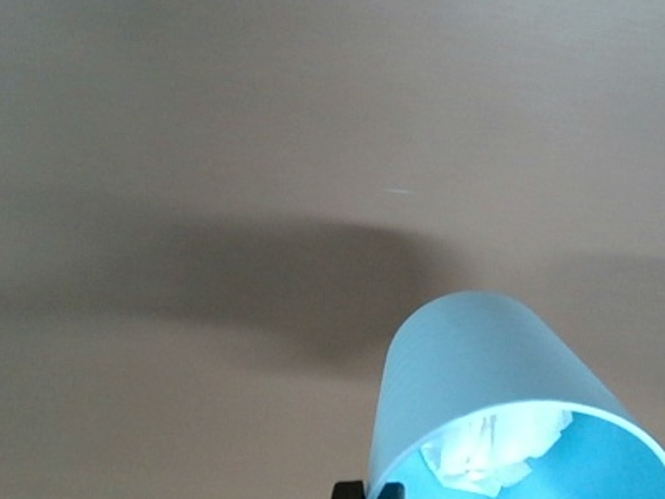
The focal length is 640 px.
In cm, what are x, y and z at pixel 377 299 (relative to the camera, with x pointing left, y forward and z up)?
(-2.0, 27.4, -2.1)

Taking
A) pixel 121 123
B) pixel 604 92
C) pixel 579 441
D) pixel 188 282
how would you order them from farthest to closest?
pixel 188 282
pixel 121 123
pixel 604 92
pixel 579 441

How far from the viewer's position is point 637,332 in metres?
0.271

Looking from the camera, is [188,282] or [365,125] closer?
[365,125]

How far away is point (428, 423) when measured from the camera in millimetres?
140

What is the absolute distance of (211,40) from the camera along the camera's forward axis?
237 millimetres

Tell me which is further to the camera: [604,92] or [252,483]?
[252,483]

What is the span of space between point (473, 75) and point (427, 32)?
23 mm

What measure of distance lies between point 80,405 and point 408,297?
0.161 meters

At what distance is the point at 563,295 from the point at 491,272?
34 millimetres

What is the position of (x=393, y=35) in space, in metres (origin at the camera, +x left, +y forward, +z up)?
(-0.022, 0.231, 0.076)

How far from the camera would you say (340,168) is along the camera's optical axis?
252mm

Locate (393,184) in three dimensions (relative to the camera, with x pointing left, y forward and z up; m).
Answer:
(-0.025, 0.253, 0.025)

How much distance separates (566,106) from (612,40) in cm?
2.8

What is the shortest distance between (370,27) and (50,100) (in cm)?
12.1

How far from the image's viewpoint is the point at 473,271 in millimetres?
265

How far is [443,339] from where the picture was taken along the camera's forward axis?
0.186 m

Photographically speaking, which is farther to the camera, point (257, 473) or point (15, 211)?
point (257, 473)

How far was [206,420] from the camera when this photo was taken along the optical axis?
30.7 cm

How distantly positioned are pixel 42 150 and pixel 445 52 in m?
0.156

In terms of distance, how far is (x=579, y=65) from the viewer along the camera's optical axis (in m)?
0.228

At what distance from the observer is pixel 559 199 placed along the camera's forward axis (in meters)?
0.249

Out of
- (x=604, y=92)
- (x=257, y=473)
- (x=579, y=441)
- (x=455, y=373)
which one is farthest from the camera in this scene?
(x=257, y=473)
